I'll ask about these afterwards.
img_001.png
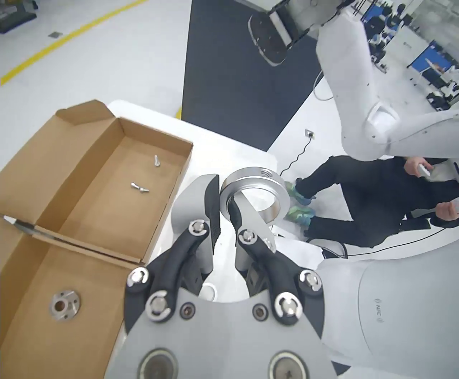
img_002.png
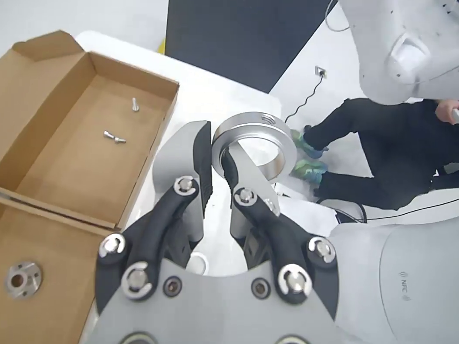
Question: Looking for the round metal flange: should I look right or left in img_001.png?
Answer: Left

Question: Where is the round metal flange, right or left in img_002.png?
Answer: Left

